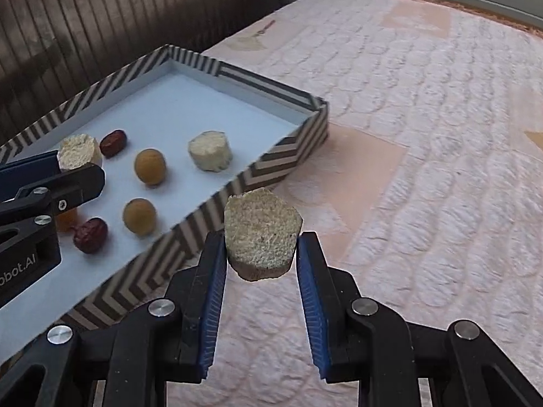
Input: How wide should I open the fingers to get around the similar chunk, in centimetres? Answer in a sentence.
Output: I'd put it at 2.8cm.
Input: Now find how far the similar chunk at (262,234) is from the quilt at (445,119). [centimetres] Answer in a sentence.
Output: It's about 23.7cm.
